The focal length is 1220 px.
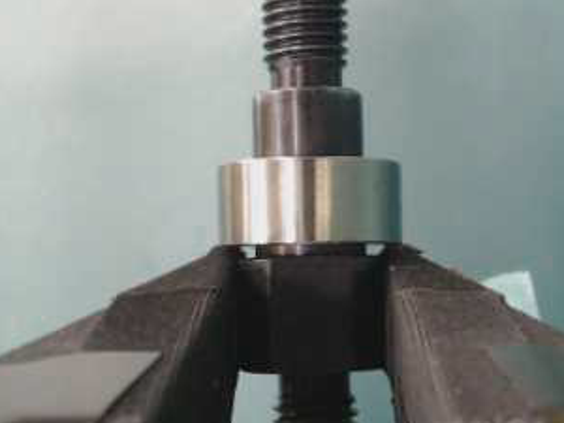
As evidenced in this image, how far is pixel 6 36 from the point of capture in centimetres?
28.7

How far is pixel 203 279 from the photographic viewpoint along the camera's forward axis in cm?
14.0

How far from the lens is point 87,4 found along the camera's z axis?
11.30 inches

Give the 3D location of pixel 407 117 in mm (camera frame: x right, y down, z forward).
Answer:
(26, -20, 258)

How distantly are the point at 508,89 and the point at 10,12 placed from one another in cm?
11.8

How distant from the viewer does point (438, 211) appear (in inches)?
9.74

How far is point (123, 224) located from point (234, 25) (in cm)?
5.3

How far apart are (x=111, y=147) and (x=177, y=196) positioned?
0.066 ft

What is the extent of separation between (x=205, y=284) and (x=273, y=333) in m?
0.02

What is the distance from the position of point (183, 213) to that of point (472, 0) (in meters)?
0.08

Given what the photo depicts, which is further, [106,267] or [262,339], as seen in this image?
[106,267]

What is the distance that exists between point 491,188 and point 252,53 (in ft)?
0.21

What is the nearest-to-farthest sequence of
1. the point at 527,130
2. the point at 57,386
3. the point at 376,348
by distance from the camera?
the point at 57,386 → the point at 376,348 → the point at 527,130

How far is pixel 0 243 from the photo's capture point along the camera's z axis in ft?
0.86

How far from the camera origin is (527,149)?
24.9 cm

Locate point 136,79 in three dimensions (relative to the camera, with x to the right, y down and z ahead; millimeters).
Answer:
(-32, -29, 275)

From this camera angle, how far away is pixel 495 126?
253 mm

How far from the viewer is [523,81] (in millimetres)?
255

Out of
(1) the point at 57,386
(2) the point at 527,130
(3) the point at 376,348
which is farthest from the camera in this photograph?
(2) the point at 527,130

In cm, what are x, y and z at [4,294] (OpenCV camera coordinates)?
(-5.8, 1.7, 25.7)

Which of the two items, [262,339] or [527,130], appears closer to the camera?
[262,339]

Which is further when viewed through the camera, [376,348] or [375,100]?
[375,100]

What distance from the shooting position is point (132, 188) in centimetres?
26.3
